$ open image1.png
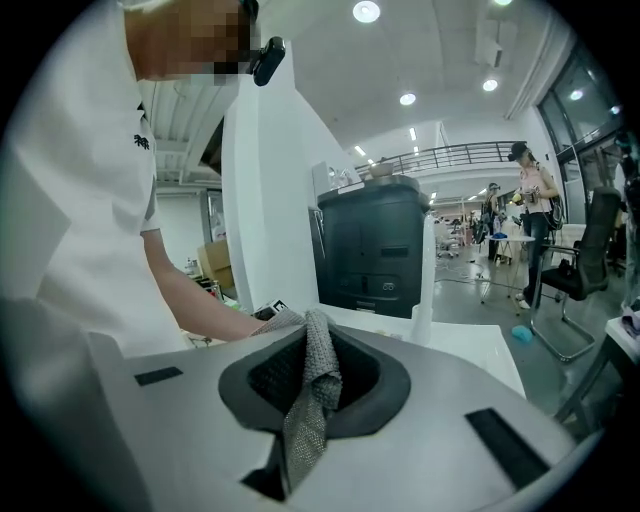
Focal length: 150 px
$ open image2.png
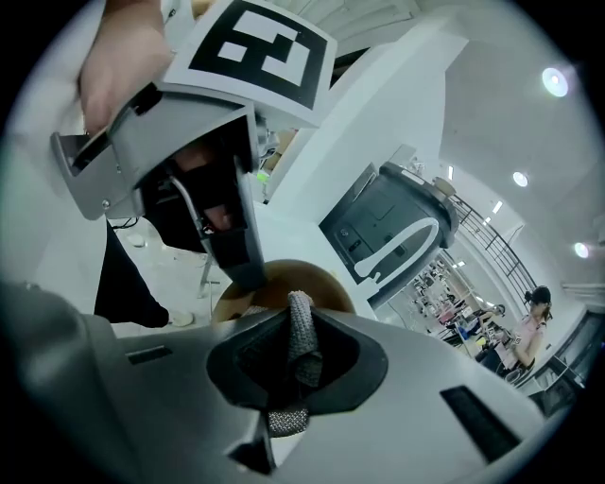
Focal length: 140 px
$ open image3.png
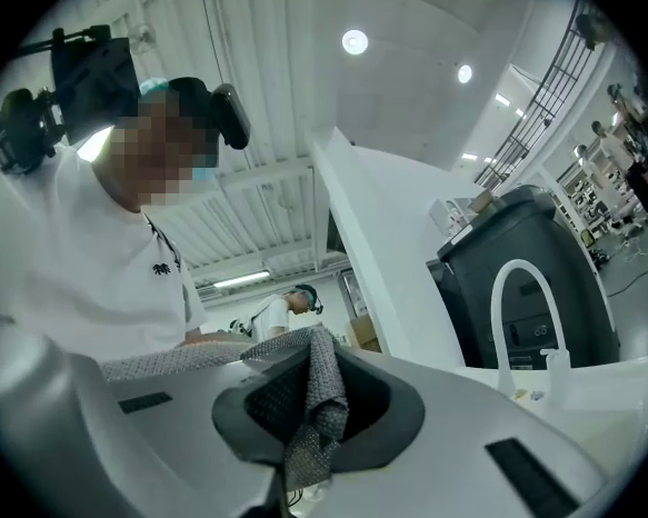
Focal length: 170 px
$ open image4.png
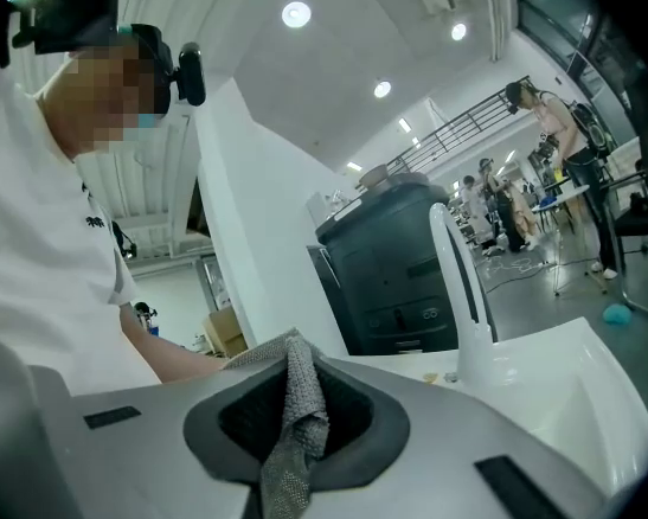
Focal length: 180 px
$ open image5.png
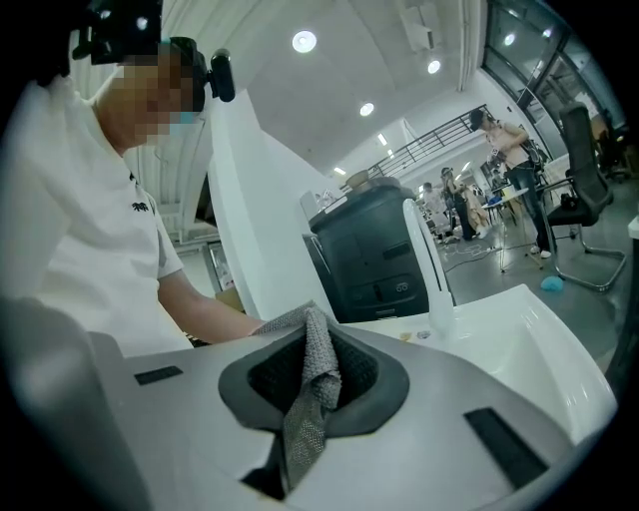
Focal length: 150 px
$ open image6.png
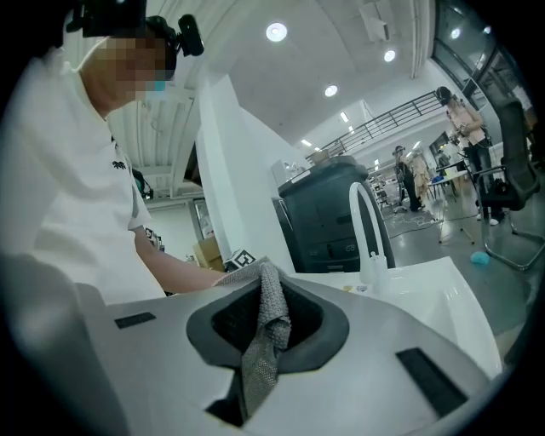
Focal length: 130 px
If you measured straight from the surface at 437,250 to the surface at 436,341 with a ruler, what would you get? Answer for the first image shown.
About 423.7 cm

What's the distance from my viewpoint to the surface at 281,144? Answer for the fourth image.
About 256.4 cm

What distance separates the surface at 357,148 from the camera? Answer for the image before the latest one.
About 458.6 cm

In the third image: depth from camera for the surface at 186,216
About 185.1 cm

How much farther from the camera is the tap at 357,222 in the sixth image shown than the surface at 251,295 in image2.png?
6.1 cm

